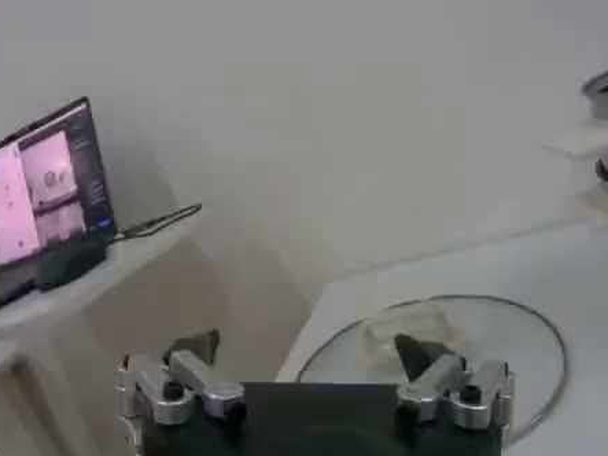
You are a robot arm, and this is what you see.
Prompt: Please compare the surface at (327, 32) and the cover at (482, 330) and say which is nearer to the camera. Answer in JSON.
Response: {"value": "cover at (482, 330)"}

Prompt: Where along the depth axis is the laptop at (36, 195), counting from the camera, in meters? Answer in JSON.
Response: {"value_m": 0.826}

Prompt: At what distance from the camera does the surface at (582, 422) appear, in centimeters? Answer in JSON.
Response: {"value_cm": 36.1}

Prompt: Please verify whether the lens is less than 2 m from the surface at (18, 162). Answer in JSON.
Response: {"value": true}

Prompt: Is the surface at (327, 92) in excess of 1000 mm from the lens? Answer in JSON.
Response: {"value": false}

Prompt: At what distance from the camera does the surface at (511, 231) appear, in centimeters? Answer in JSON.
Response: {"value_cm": 72.6}

